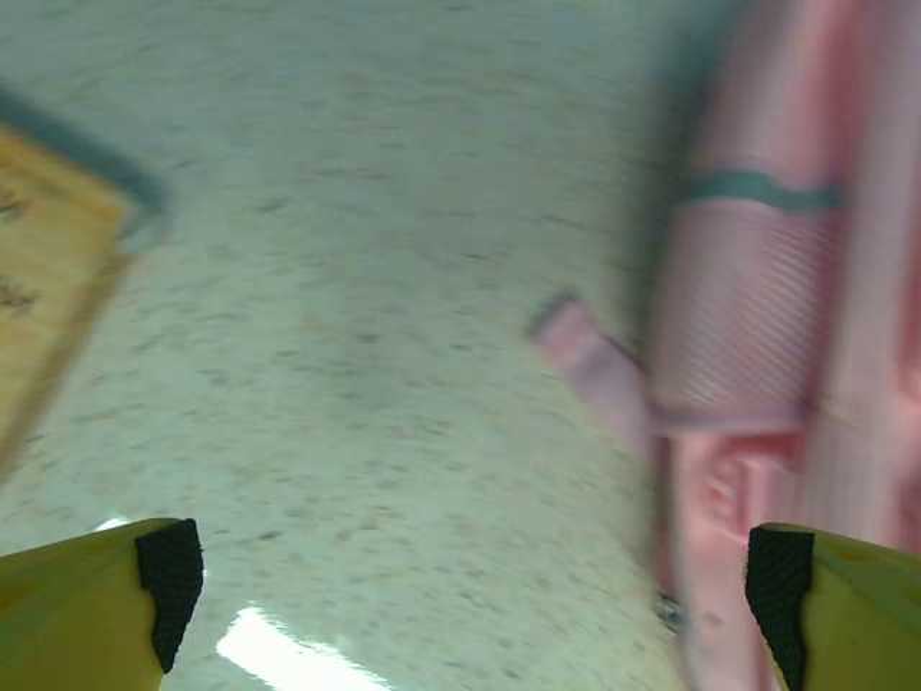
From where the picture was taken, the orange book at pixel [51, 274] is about 17.1cm away.
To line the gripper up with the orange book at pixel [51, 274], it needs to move 12.9cm to the left.
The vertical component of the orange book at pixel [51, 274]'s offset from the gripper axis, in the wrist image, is 1.4cm up.
